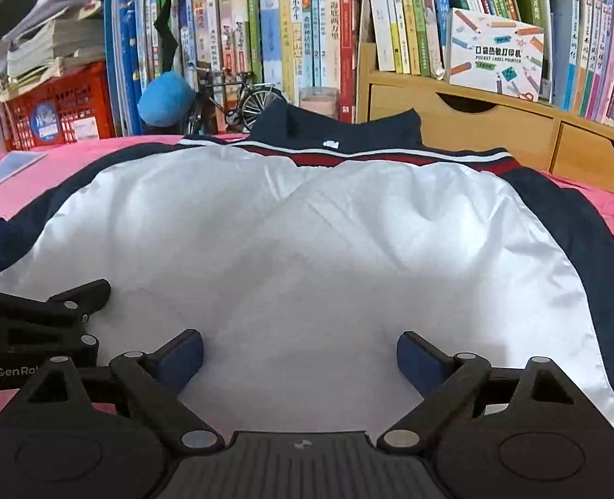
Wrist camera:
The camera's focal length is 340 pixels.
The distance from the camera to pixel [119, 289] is 16.9 cm.
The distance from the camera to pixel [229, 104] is 42.9 cm.
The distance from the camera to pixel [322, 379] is 12.9 cm.
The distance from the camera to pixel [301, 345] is 14.0 cm.
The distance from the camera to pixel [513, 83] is 30.1 cm.
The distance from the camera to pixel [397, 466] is 4.8 cm.
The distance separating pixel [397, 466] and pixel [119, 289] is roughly 17.0 cm.
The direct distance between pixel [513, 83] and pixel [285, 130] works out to 26.3 cm.
